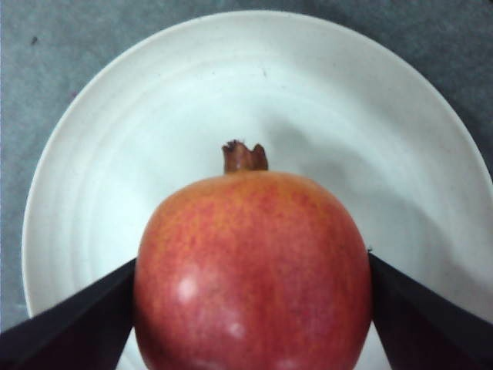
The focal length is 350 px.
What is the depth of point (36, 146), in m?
0.19
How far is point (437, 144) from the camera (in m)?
0.15
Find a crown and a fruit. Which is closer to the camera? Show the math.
Crown: pixel (244, 156), depth ≈ 11.4 cm
Fruit: pixel (253, 270), depth ≈ 8.3 cm
Depths: 8.3 < 11.4
Closer: fruit
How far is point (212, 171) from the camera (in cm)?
16.8
